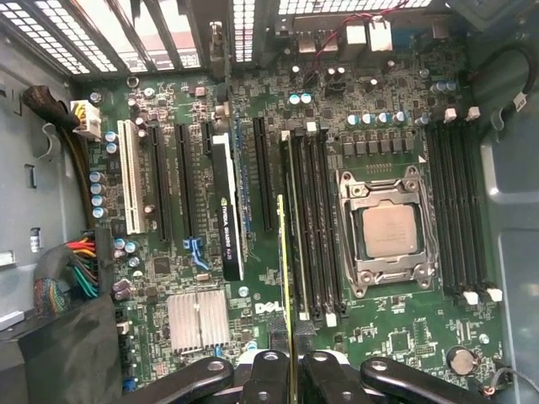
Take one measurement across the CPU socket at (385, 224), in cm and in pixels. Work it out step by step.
Physical size ~ 8.3 cm
Endpoints: (379, 181), (394, 282)
Size in the image = sqrt((394 - 379)**2 + (282 - 181)**2) = 102 px
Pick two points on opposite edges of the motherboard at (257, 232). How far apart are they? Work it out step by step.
Physical size ~ 30.1 cm
Endpoints: (116, 247), (484, 210)
Size in the image = sqrt((484 - 116)**2 + (247 - 210)**2) = 370 px
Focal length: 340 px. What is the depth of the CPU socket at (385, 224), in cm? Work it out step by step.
Depth = focal length * physical size / size in the image = 340 * 8.3 / 102 = 27.7 cm
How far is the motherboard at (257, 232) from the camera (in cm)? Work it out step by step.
Depth = focal length * physical size / size in the image = 340 * 30.1 / 370 = 27.7 cm
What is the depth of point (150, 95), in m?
0.26
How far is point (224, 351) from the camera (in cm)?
26.2
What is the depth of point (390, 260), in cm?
26.8
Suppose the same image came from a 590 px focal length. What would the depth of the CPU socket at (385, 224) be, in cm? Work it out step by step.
Depth = focal length * physical size / size in the image = 590 * 8.3 / 102 = 48.0 cm
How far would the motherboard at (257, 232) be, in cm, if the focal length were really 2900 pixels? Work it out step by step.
Depth = focal length * physical size / size in the image = 2900 * 30.1 / 370 = 235.9 cm
